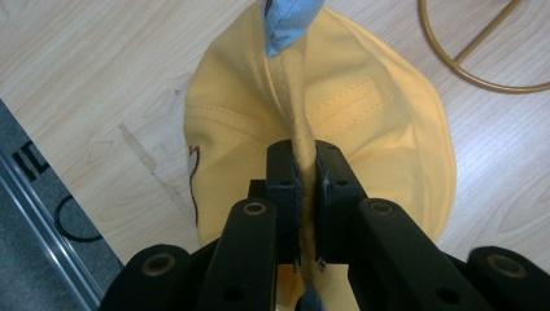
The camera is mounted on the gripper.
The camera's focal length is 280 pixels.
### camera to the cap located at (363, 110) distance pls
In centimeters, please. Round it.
Depth: 14 centimeters.

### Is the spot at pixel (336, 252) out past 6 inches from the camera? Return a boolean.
false

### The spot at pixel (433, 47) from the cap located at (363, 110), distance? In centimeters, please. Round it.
Roughly 16 centimeters in a straight line.

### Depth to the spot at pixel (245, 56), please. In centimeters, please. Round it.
The depth is 12 centimeters.

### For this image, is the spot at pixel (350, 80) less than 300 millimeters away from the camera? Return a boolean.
true

